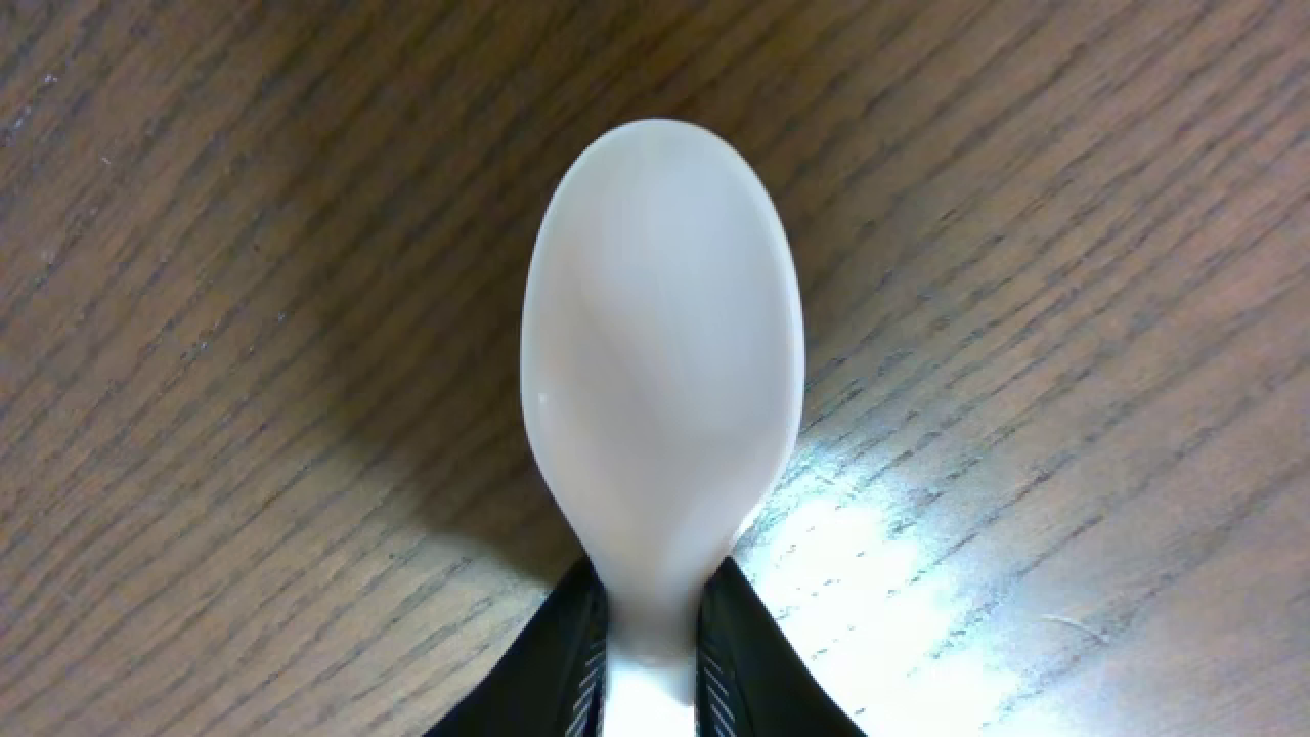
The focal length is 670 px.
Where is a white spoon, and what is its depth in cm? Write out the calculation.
Pixel: (662, 306)
Endpoints: (527, 427), (797, 427)
Apparent size = 797 - 527 = 270 px
Physical size ≈ 3.3 cm
Depth = focal length · physical size / apparent size = 670 · 3.3 / 270 = 8.2 cm
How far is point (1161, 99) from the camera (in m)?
0.072
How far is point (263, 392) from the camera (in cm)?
8.6
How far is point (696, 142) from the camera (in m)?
0.072
